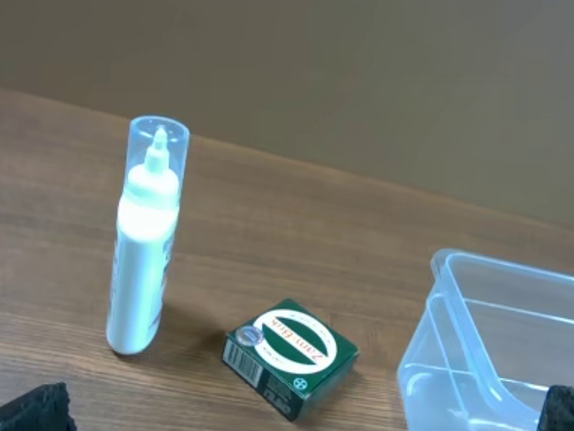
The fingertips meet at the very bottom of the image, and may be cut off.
What about the small green box at pixel x=288, y=354, within 0.16 metres of the jaw tips?

No.

